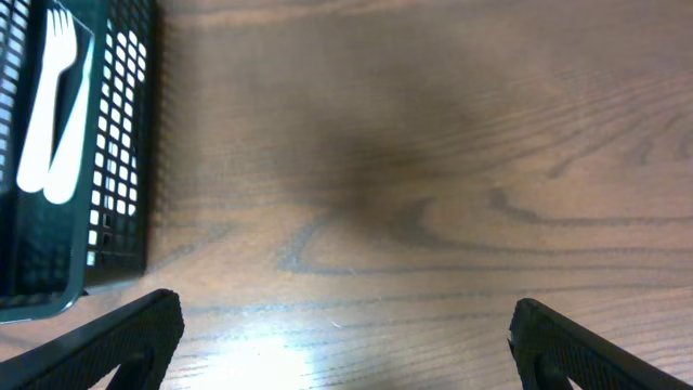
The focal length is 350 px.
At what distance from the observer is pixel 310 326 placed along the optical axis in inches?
10.21

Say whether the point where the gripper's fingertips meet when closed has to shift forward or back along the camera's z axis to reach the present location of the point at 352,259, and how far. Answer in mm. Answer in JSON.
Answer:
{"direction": "forward", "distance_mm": 175}

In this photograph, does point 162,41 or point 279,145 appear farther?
point 162,41

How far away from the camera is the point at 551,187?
28.1 centimetres

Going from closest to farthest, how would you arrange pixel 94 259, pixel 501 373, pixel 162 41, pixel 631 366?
1. pixel 631 366
2. pixel 94 259
3. pixel 501 373
4. pixel 162 41

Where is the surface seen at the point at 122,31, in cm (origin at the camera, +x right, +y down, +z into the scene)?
(-16.2, -11.8, 25.5)

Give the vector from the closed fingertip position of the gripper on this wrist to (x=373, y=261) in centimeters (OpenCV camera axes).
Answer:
(2.3, 1.7, 17.5)

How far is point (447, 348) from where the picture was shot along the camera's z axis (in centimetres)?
25.5

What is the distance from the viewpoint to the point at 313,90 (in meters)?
0.30

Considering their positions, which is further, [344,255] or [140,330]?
[344,255]

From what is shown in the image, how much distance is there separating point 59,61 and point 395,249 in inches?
13.07

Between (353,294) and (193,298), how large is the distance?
0.12 metres

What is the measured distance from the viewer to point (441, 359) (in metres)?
0.25

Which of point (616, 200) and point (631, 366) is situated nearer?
point (631, 366)

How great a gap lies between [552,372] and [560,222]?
229mm

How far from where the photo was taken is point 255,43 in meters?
0.31

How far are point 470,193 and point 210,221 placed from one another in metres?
0.21

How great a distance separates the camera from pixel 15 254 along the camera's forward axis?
271 millimetres

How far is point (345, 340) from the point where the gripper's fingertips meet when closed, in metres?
0.18

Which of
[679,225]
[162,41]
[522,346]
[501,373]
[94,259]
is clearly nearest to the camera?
[522,346]

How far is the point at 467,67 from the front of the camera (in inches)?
12.04

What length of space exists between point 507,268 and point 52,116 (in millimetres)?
391

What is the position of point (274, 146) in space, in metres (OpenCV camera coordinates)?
(-0.057, -0.039, 0.291)

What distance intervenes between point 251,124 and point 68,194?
15.6 centimetres

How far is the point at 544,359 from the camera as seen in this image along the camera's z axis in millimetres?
81

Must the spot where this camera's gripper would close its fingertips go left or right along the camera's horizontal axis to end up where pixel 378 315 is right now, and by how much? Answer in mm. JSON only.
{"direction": "right", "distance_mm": 26}

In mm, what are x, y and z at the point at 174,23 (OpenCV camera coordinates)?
(-154, -156, 320)
